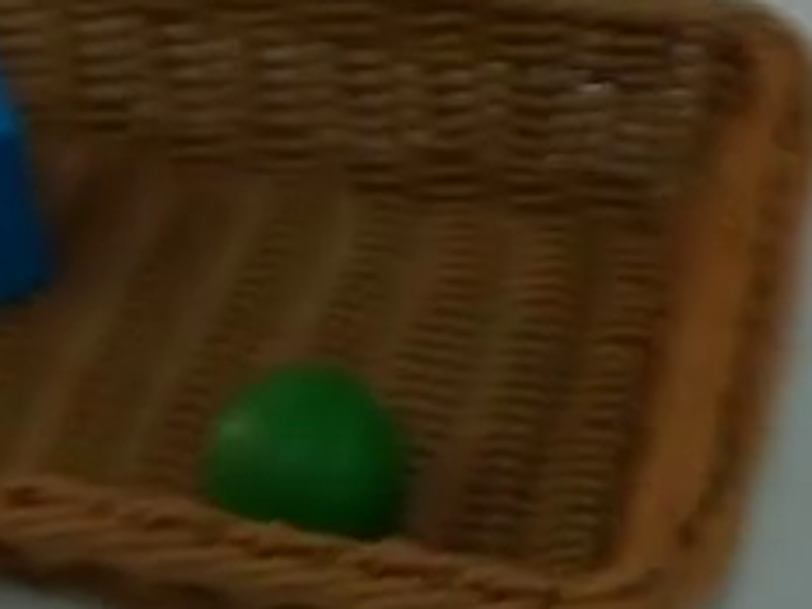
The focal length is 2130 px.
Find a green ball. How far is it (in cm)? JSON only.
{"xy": [309, 453], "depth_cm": 44.9}
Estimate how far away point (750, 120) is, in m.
0.507
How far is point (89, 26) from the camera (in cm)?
55.2
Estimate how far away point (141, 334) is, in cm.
52.1
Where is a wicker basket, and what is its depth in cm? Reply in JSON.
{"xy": [505, 197], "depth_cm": 54.8}
